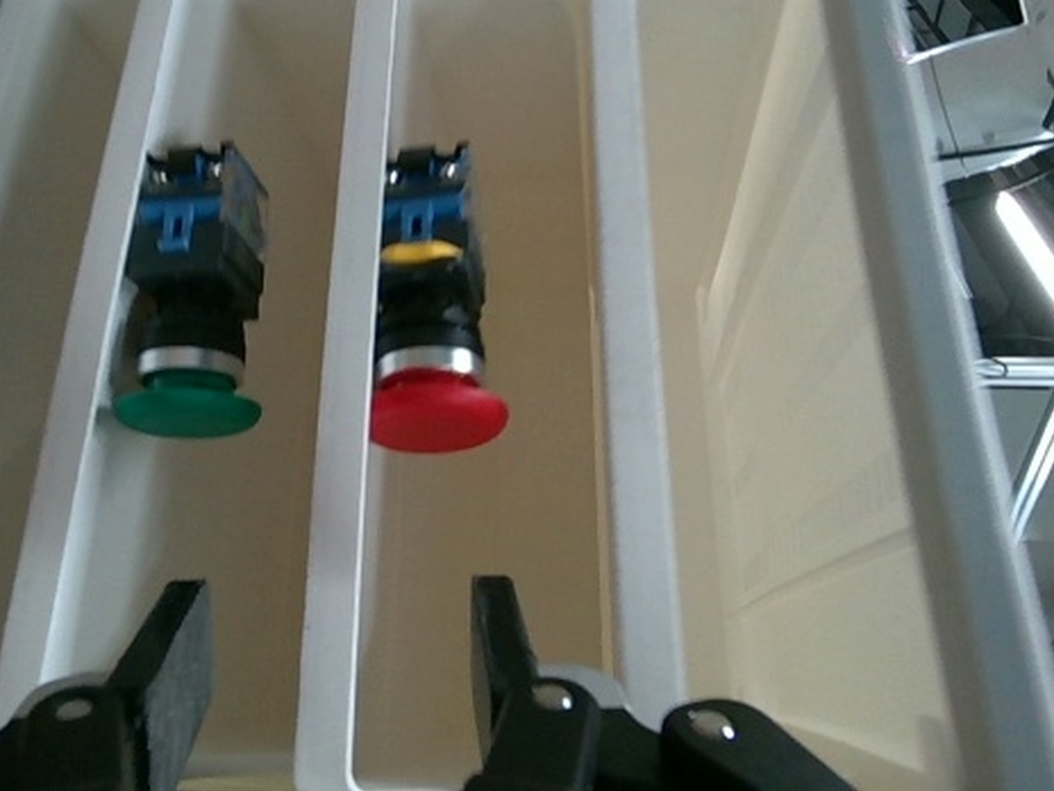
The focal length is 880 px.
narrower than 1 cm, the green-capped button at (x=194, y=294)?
no
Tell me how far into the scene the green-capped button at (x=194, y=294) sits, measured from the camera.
I'd say 23.7 cm.
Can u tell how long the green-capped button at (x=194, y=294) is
That's around 8.0 cm.
